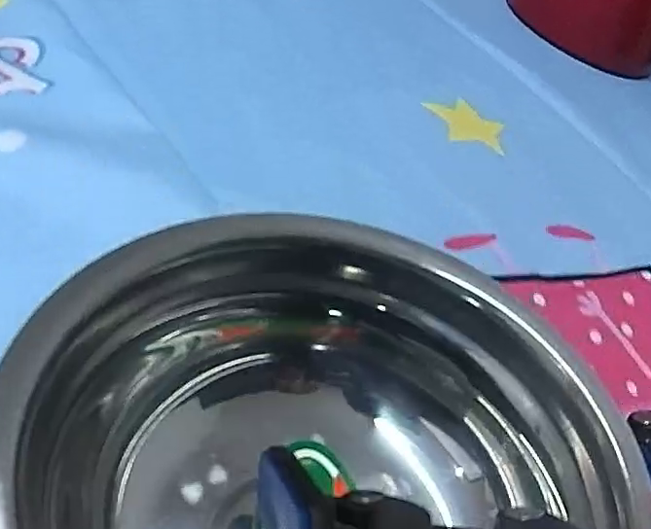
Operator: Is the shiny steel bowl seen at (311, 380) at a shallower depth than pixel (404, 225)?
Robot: Yes.
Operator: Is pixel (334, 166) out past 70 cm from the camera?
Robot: No.
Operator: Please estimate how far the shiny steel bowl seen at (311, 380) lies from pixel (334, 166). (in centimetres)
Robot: 17.0 cm.
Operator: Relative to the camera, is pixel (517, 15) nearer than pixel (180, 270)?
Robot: No.
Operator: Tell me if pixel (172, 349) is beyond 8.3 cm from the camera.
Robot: Yes.
